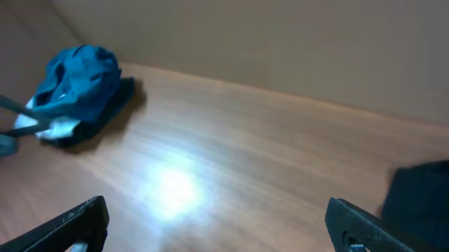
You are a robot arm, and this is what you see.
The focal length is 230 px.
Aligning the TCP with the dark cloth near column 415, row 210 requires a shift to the right.
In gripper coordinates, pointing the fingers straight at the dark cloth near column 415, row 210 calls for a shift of 11.2 in to the right and 7.2 in down.
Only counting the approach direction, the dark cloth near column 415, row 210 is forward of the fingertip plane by 7.1 in.
